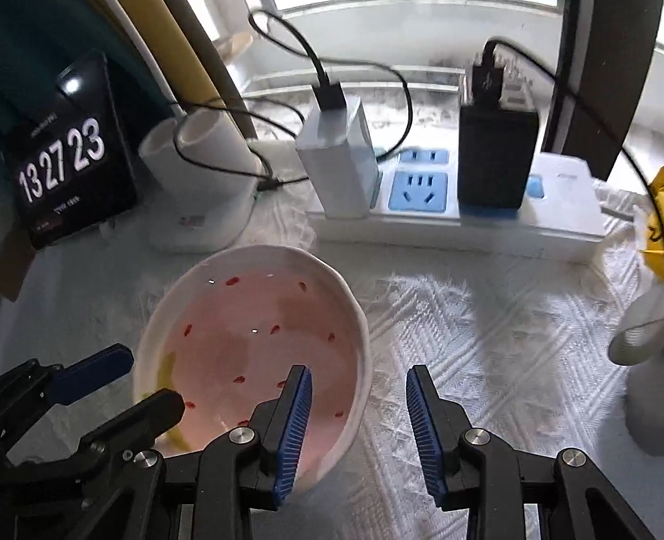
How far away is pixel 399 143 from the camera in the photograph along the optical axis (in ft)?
0.69

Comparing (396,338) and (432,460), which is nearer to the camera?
(432,460)

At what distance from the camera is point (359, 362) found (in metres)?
0.12

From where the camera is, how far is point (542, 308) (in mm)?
157

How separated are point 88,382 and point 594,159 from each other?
44.0 cm

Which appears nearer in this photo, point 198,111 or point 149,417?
point 149,417

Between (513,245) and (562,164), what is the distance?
0.07 m

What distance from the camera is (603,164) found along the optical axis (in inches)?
9.26

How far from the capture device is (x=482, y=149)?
0.14 metres

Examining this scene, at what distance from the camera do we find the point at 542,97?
1.10 metres

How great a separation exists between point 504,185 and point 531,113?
0.146 ft

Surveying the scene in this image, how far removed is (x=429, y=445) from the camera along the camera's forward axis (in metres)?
0.08

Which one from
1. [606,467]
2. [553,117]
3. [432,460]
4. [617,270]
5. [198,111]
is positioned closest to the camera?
[432,460]

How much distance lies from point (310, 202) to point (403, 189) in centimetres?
6.0

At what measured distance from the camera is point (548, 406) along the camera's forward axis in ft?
0.43

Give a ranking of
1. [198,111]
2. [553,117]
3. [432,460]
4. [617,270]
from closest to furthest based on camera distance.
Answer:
[432,460], [617,270], [198,111], [553,117]

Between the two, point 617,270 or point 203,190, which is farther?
point 203,190

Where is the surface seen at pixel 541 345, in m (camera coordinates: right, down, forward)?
(0.112, 0.040, 0.147)

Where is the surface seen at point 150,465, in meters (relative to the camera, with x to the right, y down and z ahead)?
(-0.048, 0.049, 0.064)

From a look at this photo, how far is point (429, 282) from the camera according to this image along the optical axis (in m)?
0.18

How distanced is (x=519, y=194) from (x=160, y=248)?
269 mm

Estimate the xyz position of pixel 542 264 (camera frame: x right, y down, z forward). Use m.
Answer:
(0.125, -0.005, 0.168)

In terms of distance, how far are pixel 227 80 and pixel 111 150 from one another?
0.13 metres
